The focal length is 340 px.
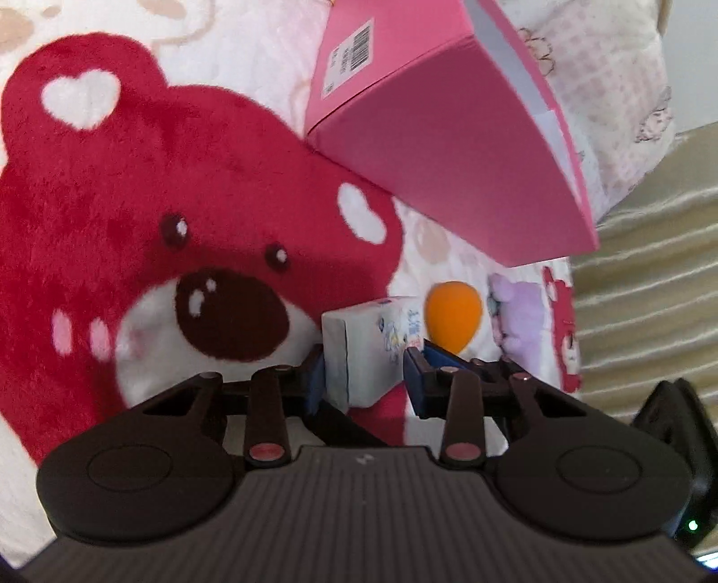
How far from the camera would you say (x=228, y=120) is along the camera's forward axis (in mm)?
138

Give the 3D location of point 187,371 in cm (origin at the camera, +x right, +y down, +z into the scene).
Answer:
(-6.4, 3.5, 10.7)

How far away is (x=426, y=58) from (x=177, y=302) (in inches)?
5.26

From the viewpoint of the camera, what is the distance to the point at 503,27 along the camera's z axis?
0.244 m

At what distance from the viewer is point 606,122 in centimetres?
37.8

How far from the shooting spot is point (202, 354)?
113 millimetres

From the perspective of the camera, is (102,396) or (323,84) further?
(323,84)

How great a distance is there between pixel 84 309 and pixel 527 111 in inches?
7.76

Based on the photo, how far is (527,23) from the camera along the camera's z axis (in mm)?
258

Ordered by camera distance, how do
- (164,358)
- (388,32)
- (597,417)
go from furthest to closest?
1. (388,32)
2. (164,358)
3. (597,417)

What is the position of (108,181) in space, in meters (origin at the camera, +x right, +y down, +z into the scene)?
(-0.095, -0.035, 0.095)

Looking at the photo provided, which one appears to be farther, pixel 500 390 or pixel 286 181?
pixel 286 181

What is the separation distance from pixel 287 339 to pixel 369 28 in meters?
0.171

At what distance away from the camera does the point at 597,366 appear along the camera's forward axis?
0.716 meters

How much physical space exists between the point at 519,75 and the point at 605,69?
0.164 m

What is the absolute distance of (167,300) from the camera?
0.106 meters

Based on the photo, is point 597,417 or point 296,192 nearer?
point 597,417

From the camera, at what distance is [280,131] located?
6.35 inches

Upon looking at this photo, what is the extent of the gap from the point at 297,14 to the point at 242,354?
0.745 ft

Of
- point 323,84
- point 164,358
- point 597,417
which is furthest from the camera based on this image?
point 323,84

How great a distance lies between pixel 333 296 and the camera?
16.8 cm

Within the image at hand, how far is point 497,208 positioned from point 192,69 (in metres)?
0.213

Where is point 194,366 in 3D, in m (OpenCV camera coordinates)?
(-0.062, 0.033, 0.110)
